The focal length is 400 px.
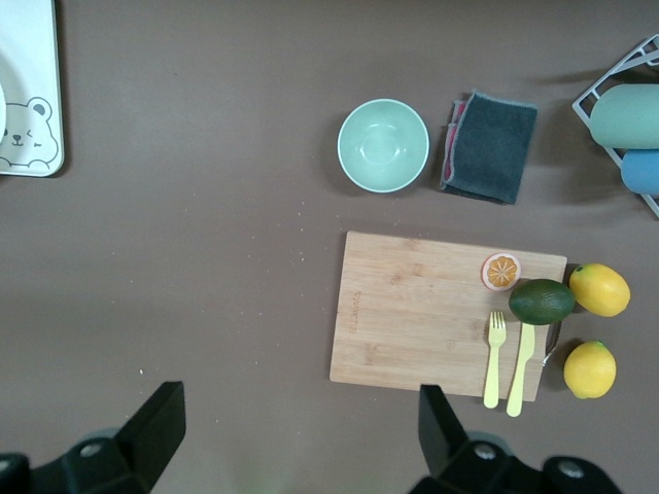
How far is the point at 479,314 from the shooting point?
23.77 inches

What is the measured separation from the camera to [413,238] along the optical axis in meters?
0.586

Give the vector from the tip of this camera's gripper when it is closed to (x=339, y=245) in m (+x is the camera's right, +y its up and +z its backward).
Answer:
(0.022, 0.065, -0.438)

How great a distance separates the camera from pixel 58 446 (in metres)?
0.667

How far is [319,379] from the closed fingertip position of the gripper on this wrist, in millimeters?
500

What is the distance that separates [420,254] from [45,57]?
23.58 inches

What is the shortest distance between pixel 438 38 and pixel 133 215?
20.10 inches

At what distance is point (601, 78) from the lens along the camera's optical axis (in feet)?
1.796

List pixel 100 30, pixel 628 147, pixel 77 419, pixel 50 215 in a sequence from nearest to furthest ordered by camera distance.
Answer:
pixel 628 147, pixel 100 30, pixel 50 215, pixel 77 419

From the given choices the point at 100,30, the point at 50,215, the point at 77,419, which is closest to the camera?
the point at 100,30

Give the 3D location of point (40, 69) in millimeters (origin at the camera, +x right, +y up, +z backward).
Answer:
(-409, 252, -554)

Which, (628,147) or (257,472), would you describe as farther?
(257,472)

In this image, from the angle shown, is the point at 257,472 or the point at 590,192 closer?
the point at 590,192

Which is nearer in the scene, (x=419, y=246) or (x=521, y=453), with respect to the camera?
(x=419, y=246)

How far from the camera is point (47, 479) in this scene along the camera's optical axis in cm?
10.0

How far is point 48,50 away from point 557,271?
31.26 inches

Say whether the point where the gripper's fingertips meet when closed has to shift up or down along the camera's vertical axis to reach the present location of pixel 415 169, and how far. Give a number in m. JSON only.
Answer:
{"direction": "up", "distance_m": 0.166}

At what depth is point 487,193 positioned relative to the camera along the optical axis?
55.6 centimetres

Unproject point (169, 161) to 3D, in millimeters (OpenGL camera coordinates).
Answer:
(-239, 129, -582)

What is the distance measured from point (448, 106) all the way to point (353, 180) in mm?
179

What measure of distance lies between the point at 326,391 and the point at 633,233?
531mm

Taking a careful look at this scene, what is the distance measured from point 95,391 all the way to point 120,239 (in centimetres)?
26.2

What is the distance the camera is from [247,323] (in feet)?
2.052

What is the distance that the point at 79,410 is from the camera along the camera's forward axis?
2.149 feet

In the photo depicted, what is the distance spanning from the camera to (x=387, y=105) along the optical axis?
523 mm

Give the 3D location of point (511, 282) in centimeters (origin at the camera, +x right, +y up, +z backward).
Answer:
(26.6, -5.0, -59.0)

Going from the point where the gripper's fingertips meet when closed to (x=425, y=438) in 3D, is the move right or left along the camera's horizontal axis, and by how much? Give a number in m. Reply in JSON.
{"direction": "right", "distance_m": 0.043}
